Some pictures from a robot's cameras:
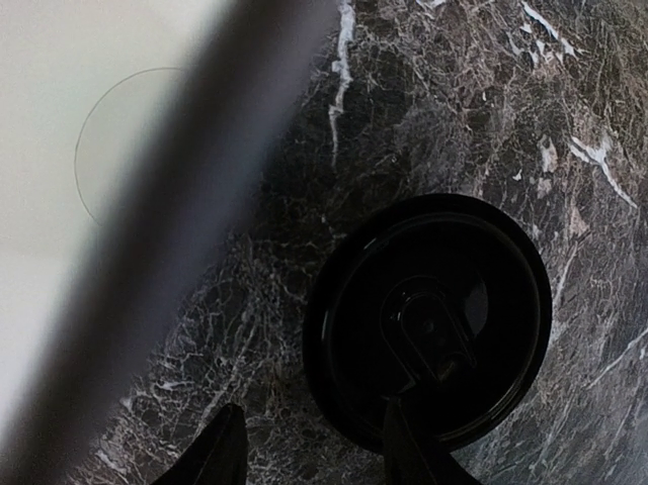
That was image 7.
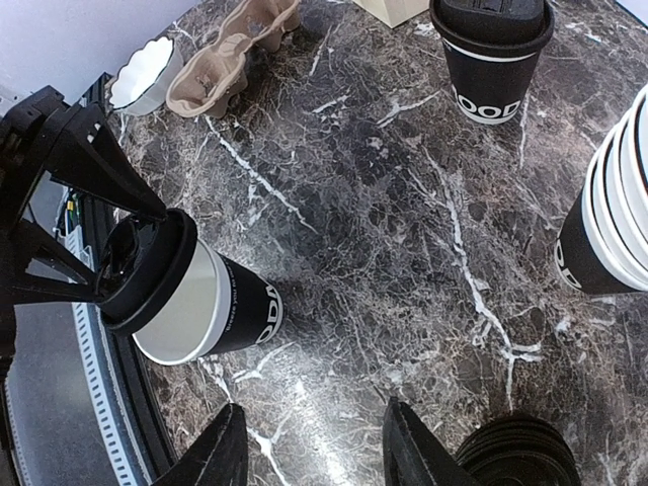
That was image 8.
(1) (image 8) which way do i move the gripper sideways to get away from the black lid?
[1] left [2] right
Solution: 2
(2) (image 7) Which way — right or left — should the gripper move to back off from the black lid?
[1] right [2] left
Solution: 2
